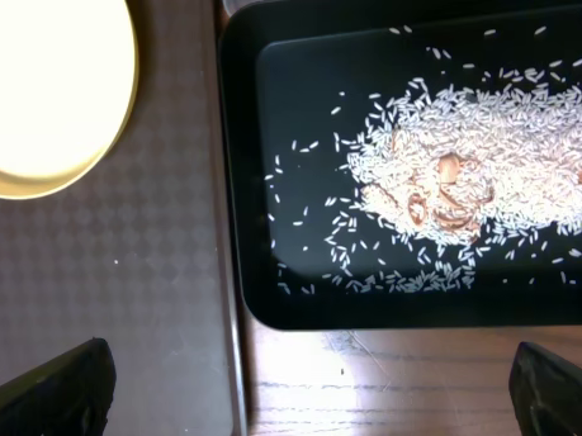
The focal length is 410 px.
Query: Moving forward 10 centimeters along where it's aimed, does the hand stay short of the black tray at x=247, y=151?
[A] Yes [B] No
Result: [A]
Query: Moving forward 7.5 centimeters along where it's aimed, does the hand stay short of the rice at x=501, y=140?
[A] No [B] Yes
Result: [B]
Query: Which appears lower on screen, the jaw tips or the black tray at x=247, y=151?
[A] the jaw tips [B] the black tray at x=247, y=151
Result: [A]
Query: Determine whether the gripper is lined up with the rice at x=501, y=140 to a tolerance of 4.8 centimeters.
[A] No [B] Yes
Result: [A]
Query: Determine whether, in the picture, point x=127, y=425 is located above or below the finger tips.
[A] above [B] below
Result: [B]
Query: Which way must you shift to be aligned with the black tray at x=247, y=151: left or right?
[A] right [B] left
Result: [B]
